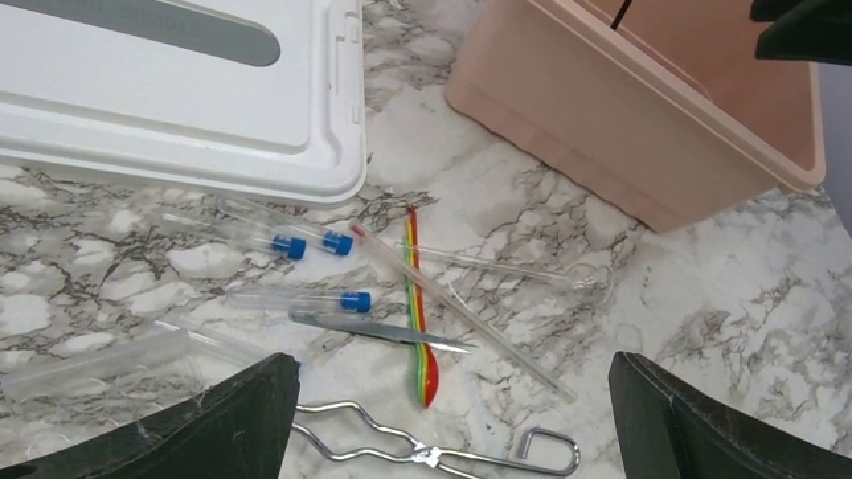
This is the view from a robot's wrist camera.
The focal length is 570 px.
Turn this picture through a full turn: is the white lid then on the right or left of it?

left

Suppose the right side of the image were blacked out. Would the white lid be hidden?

no

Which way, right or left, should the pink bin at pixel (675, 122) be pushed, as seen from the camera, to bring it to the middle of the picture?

left

